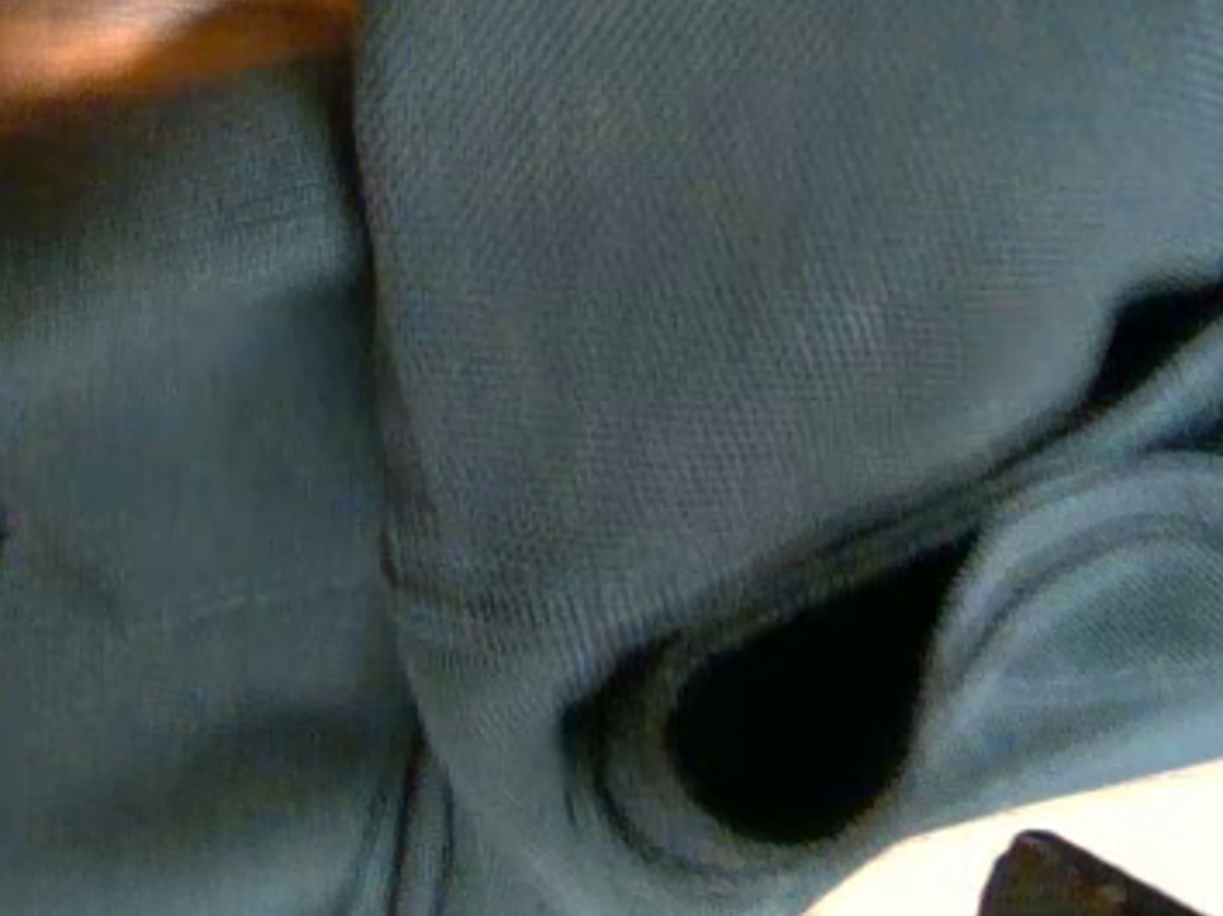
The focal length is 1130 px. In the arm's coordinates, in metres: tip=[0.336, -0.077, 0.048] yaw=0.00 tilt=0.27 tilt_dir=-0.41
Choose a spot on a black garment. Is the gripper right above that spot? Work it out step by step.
Black garment: at (779, 437)
Where the gripper would land: (431, 775)
Gap right in the picture: about 0.024 m
Gap up in the picture: about 0.039 m
Picture right, in the arm's axes = (cos(yaw), sin(yaw)) = (cos(0.00), sin(0.00)) = (1.000, 0.000)
Picture up, in the arm's axes = (-sin(yaw), cos(yaw)) = (0.000, 1.000)
Move = gap right * picture right + gap up * picture up = 0.024 * (1.000, 0.000) + 0.039 * (0.000, 1.000) = (0.024, 0.039) m
Goal = tip + move = (0.336, -0.077) + (0.024, 0.039) = (0.360, -0.038) m
Distance to move = sqrt(0.024^2 + 0.039^2) = 0.046 m
Lined up (within 0.02 m)? 0.046 >= 0.02, so no
